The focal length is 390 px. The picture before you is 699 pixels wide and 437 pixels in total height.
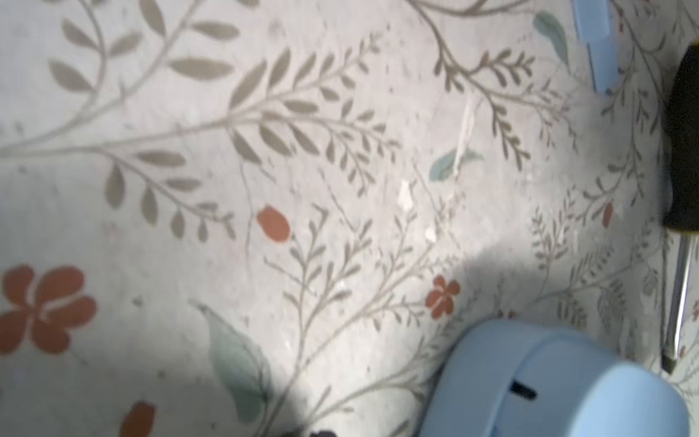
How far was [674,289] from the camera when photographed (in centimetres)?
22.4

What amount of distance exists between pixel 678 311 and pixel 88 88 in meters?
0.277

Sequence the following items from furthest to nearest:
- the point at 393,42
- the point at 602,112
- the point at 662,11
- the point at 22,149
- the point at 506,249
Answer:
the point at 662,11 > the point at 602,112 > the point at 506,249 > the point at 393,42 > the point at 22,149

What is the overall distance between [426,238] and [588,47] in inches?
4.03

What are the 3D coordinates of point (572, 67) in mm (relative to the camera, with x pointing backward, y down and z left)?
(-155, -51, -80)

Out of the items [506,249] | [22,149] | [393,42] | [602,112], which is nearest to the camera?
[22,149]

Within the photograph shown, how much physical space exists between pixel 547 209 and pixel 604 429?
73 millimetres

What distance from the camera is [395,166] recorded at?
10.9 centimetres

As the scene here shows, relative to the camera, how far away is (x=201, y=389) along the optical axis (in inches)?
3.16

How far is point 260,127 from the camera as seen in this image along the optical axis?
0.085 metres

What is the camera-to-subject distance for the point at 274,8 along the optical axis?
0.085 metres

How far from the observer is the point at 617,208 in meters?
0.184

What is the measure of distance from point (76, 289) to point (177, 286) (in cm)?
1.8

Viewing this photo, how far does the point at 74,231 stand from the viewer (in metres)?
0.065

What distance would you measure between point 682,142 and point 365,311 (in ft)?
0.589

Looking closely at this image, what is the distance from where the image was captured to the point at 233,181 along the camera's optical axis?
0.082m

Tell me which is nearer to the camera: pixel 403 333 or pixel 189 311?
pixel 189 311

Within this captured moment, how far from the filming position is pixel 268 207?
0.087 meters

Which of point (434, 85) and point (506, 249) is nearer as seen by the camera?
point (434, 85)

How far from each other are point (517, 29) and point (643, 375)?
10.2 centimetres

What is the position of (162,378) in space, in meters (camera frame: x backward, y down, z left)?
(-0.075, 0.031, 0.039)

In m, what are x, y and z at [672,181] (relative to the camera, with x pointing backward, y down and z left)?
(-0.205, -0.016, -0.151)
